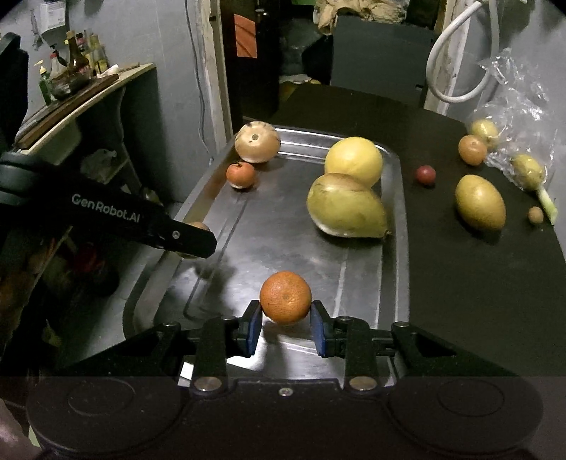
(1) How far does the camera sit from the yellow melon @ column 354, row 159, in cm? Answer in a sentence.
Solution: The yellow melon @ column 354, row 159 lies at roughly 22.8 cm from the camera.
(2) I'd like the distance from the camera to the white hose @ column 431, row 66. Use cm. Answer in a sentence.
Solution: In camera coordinates, the white hose @ column 431, row 66 has a depth of 43.9 cm.
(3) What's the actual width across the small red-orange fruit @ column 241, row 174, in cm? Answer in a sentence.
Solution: In reality, the small red-orange fruit @ column 241, row 174 is 3.3 cm wide.
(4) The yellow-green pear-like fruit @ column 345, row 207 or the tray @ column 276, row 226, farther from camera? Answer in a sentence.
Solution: Of the yellow-green pear-like fruit @ column 345, row 207 and the tray @ column 276, row 226, the camera is farther from the tray.
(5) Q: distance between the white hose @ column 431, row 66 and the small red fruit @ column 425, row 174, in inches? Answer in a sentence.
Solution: The distance separating the white hose @ column 431, row 66 and the small red fruit @ column 425, row 174 is roughly 16.1 in.
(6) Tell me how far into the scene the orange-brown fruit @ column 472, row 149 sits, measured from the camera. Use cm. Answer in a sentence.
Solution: From the lens, the orange-brown fruit @ column 472, row 149 is about 29.5 cm away.
